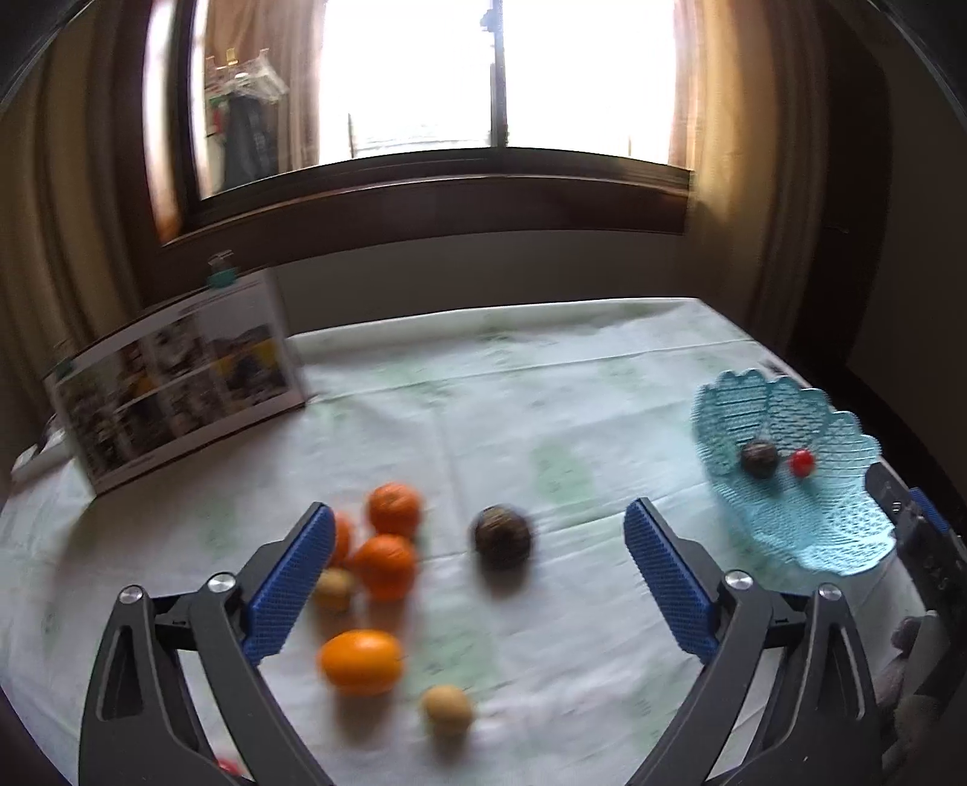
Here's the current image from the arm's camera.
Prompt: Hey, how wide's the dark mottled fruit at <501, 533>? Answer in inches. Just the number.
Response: 1.4

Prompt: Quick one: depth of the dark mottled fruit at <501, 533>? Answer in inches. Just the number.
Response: 8.2

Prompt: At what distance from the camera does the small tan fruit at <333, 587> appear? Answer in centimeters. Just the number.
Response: 18.0

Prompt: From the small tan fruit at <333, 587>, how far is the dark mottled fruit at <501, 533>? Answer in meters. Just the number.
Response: 0.104

